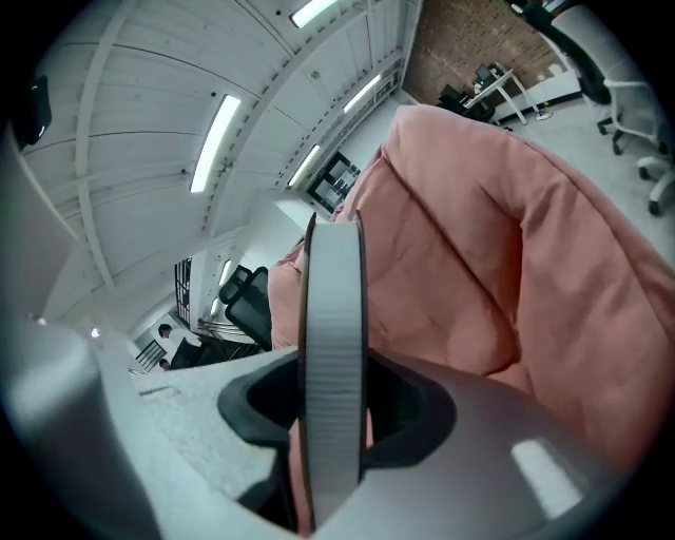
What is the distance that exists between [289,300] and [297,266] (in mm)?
103

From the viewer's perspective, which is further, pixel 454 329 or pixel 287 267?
pixel 287 267

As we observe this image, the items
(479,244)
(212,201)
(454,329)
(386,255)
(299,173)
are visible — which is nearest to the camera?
(479,244)

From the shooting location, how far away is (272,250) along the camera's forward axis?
13.679ft

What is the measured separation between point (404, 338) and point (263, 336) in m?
1.197

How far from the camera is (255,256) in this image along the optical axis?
4.397 m

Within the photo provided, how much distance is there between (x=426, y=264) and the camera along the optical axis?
0.278m

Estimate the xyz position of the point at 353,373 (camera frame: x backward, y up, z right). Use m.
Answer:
(-0.072, -0.052, 0.008)

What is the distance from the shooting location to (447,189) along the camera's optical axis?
0.192 meters

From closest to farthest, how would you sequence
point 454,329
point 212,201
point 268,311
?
point 454,329 → point 268,311 → point 212,201

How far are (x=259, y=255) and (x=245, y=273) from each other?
348.8 centimetres

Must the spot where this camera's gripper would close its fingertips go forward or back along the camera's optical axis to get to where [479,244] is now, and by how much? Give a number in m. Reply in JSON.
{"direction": "forward", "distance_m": 0.072}

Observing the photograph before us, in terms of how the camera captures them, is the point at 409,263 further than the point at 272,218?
No

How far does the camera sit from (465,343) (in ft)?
0.740

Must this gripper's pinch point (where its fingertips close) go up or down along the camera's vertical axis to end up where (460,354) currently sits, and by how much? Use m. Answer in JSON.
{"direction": "down", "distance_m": 0.105}

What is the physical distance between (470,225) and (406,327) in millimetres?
231

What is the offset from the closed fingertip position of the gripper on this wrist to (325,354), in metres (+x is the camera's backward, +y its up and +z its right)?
(0.031, 0.010, 0.001)

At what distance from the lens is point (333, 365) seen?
0.242 ft

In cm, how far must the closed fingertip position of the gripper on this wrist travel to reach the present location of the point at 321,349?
3.3

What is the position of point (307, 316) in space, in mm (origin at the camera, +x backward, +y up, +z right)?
(-81, -25, -16)

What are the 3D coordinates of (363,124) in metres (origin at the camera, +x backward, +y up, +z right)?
(-3.970, 4.635, 0.816)

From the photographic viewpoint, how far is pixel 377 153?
0.327 m

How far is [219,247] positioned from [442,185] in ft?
16.133

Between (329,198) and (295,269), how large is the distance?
17.552 ft

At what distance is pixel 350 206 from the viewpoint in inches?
13.75

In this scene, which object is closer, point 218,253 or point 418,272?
point 418,272

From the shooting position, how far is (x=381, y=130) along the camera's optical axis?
12.908 feet
